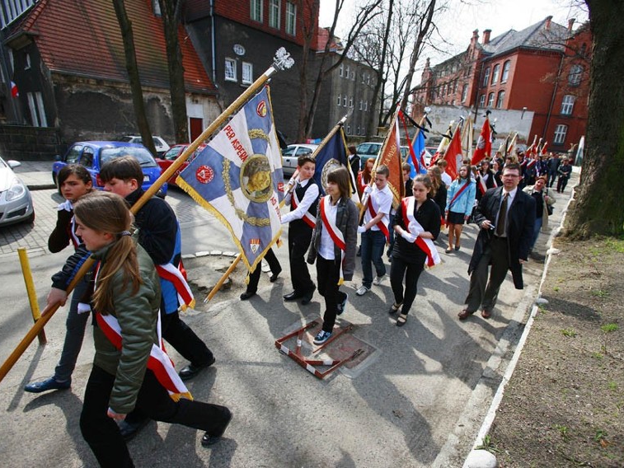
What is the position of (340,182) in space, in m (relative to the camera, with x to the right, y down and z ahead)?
(0.31, -0.55, 3.71)

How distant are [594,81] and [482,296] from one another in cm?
614

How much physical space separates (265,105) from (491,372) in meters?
3.89

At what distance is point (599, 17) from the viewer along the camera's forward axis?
6887mm

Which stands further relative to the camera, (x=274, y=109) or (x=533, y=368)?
(x=274, y=109)

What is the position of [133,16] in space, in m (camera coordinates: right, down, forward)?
(-10.52, -12.81, 20.71)

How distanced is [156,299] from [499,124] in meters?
43.0

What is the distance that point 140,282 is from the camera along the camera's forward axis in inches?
72.0

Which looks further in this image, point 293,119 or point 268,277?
point 293,119

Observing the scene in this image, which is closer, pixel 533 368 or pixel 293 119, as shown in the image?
pixel 533 368

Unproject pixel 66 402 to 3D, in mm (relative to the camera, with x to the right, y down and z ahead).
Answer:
(-2061, 1418, 2970)

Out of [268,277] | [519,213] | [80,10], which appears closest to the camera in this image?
[519,213]

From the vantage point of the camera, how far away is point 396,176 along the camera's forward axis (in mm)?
6236

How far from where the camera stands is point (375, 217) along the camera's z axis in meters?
5.11

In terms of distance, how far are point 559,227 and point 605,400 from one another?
7207 mm

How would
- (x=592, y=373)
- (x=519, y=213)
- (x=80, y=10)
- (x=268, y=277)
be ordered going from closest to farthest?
(x=592, y=373) < (x=519, y=213) < (x=268, y=277) < (x=80, y=10)

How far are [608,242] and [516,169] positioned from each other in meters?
5.01

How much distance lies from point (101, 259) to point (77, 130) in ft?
63.8

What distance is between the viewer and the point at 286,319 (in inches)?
174

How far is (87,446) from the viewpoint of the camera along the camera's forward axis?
2.62 metres

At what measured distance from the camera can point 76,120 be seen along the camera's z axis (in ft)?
56.7

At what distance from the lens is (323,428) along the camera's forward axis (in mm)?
2822

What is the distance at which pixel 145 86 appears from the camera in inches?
756
